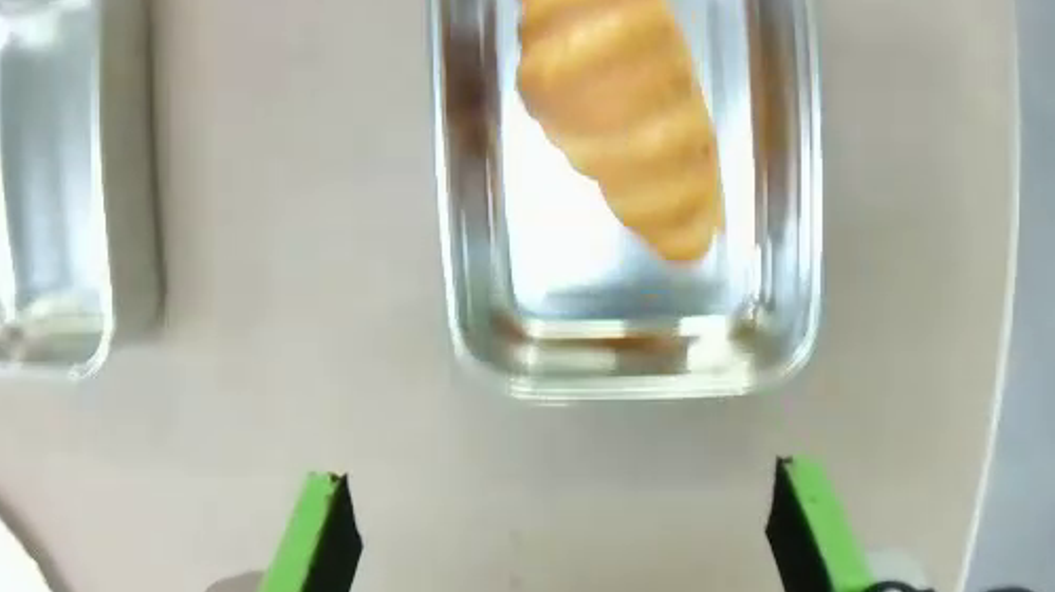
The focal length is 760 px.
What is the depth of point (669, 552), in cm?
32.3
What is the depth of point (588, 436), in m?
0.317
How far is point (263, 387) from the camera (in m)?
0.327
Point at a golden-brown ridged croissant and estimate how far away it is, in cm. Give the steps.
Pixel: (609, 85)
Edge pixels: (527, 105), (682, 37)
Apparent size = √((682 - 527)² + (105 - 37)²) = 169 px
Real size ≈ 5.4 cm
Depth = focal length · real size / apparent size = 760 · 5.4 / 169 = 24.3 cm
